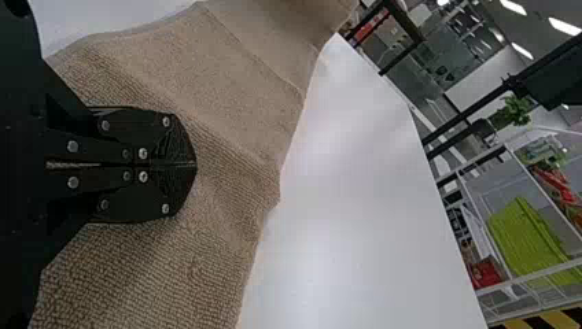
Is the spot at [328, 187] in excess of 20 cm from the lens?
Yep.
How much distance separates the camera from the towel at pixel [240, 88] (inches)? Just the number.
12.1
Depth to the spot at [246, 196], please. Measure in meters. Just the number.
0.226
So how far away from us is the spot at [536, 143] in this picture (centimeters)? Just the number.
150.3
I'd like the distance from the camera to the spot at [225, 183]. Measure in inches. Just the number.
8.8
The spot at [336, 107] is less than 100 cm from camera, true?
Yep.
